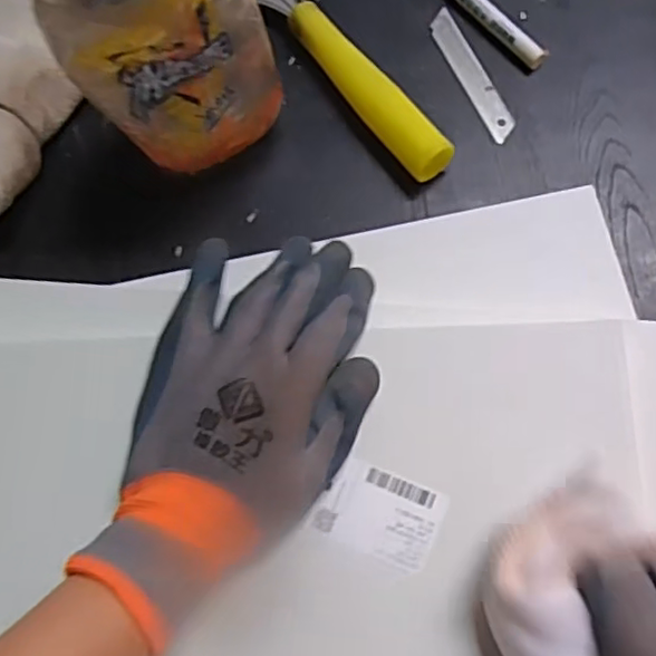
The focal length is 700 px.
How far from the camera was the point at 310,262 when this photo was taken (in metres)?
0.36

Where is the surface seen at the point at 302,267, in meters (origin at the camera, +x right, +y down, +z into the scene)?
(-0.012, -0.030, 0.357)

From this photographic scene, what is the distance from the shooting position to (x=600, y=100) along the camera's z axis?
0.45 meters

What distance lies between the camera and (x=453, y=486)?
1.091 feet

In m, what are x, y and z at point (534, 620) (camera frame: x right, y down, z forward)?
(0.083, 0.118, 0.270)

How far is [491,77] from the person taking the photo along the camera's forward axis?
1.502ft

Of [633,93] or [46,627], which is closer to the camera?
[46,627]

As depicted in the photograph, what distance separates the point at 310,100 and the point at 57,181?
0.17 metres

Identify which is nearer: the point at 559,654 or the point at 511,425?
the point at 559,654

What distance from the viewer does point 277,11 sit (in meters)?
0.47

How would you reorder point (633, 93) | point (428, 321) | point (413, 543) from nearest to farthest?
point (413, 543)
point (428, 321)
point (633, 93)

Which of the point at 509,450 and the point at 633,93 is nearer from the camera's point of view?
the point at 509,450

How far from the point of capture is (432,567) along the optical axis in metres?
0.32

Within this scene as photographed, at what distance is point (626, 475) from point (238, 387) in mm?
190

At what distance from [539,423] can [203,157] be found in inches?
9.89

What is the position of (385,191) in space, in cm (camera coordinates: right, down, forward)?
(3.7, -8.5, 44.0)

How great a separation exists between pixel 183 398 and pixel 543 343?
0.18m

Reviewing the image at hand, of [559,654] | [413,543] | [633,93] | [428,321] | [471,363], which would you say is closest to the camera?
[559,654]

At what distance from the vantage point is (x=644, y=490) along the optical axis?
32.2 centimetres

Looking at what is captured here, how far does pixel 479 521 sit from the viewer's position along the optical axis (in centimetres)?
32.5

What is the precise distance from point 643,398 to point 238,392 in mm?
201

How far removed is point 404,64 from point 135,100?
18.5cm

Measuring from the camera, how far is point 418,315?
0.40 m
